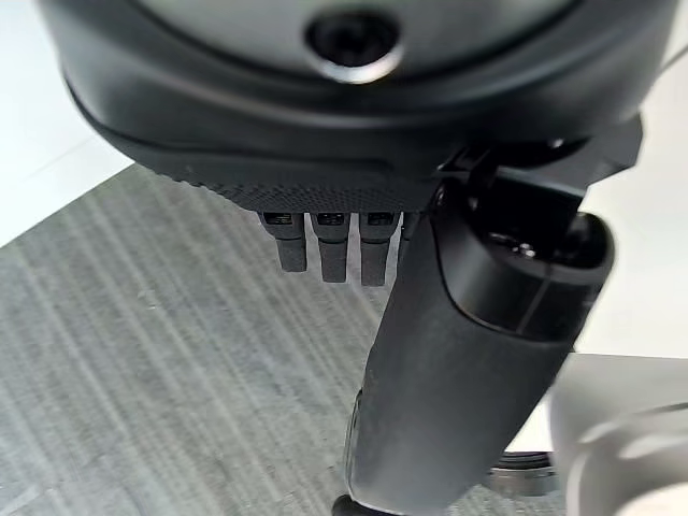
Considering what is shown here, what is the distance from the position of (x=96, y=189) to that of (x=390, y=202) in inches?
26.23

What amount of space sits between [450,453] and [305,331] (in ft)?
1.599

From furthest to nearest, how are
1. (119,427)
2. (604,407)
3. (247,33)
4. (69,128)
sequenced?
1. (119,427)
2. (69,128)
3. (604,407)
4. (247,33)

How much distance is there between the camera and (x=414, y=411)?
0.074 metres

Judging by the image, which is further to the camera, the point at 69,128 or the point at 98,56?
the point at 69,128

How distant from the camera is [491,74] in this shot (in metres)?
0.045

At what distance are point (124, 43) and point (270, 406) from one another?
57.4 centimetres

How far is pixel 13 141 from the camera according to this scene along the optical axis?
1.348 ft

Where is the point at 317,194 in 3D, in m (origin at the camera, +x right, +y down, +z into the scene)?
(-0.010, -0.018, 0.077)

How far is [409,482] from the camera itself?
90 millimetres

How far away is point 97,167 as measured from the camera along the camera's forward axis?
52.9 centimetres

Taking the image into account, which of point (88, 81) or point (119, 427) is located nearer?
point (88, 81)

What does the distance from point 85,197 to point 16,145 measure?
138 millimetres

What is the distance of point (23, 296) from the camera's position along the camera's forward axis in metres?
0.544

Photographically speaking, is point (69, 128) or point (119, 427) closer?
point (69, 128)

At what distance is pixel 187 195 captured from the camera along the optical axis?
21.75 inches

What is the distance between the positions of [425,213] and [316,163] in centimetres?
2.3

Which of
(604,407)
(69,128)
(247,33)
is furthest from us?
(69,128)

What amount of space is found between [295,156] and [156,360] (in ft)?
1.991

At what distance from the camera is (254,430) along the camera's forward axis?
543 millimetres

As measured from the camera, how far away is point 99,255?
0.547 m

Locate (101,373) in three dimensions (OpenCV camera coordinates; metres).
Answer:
(-0.430, 0.171, 0.541)

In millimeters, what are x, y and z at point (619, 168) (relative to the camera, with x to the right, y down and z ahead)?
(49, -19, 61)
